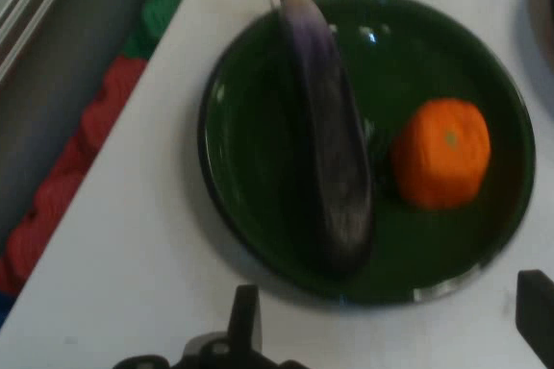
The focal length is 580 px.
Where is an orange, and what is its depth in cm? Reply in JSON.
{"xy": [440, 152], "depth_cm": 36.9}
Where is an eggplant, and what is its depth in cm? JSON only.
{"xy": [328, 131], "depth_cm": 36.8}
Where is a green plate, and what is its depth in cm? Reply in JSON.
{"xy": [259, 140], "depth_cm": 40.3}
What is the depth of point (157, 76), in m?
0.419
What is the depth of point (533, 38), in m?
0.454
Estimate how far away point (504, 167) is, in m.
0.395
